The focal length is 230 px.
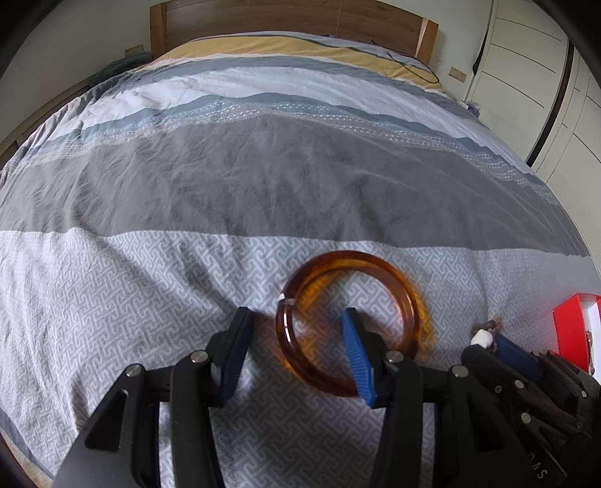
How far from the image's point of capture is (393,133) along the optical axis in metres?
0.244

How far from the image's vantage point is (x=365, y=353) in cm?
7.6

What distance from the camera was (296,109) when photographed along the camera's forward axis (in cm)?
24.4

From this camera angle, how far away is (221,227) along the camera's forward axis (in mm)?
126

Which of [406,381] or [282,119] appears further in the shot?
[282,119]

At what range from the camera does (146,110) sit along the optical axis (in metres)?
0.261

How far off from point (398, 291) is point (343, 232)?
46 mm

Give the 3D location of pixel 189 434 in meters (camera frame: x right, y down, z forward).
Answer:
(-0.027, 0.046, 0.040)

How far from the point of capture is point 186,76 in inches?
16.95

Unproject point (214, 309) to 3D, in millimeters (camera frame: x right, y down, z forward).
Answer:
(-38, 26, 100)

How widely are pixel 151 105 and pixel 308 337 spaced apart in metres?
0.425

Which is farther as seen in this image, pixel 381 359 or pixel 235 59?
pixel 235 59

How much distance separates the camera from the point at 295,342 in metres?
0.094

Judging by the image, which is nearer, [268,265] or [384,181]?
[268,265]

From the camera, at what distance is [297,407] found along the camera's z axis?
0.265 ft

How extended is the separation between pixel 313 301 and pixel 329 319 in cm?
1.2

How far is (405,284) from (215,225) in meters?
0.110
